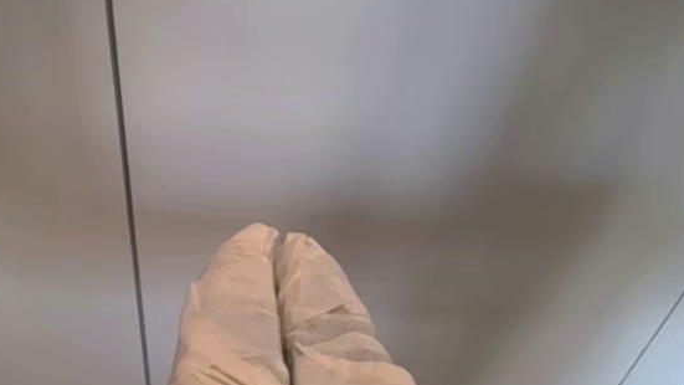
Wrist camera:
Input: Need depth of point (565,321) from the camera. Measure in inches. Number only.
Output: 28.7
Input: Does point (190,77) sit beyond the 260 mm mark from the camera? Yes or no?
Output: Yes.
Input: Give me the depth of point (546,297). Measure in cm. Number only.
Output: 70.4
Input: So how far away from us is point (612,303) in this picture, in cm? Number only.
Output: 71.7
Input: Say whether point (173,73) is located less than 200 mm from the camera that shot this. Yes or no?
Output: No.
